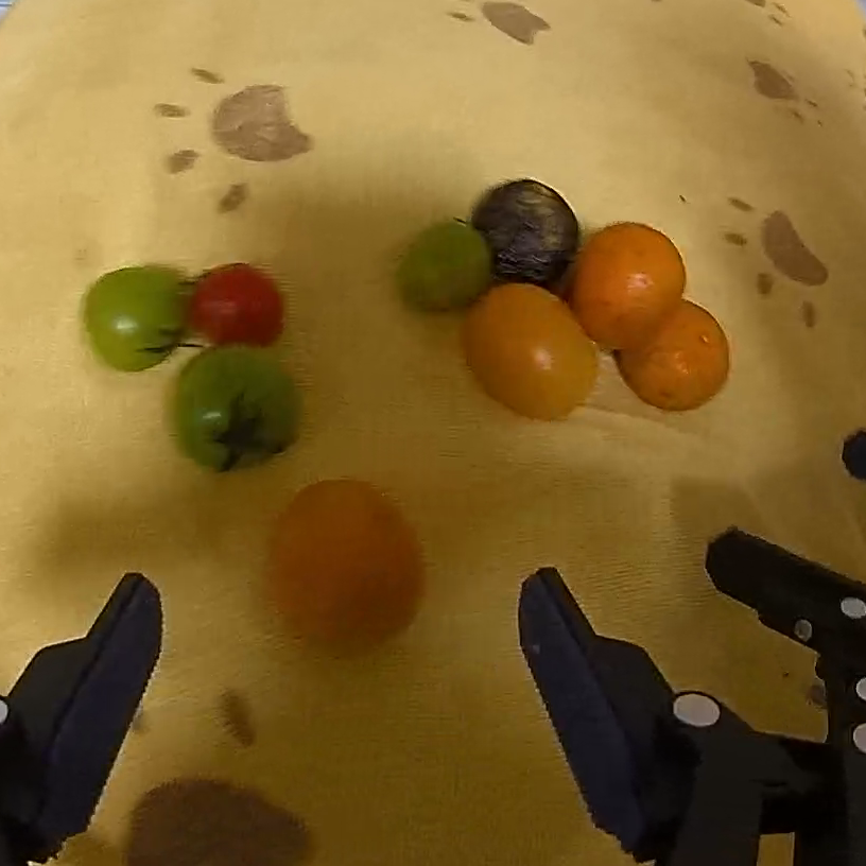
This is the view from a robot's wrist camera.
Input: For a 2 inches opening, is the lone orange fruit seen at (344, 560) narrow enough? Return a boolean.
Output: true
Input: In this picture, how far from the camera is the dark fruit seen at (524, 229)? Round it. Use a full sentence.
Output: In this image, the depth of the dark fruit seen at (524, 229) is roughly 8 inches.
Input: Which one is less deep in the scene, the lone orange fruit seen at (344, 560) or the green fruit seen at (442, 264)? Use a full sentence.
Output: Measured from the camera, the closer of the lone orange fruit seen at (344, 560) and the green fruit seen at (442, 264) is the lone orange fruit.
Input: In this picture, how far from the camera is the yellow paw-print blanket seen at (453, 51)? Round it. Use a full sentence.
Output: The yellow paw-print blanket has a depth from the camera of 11 inches.
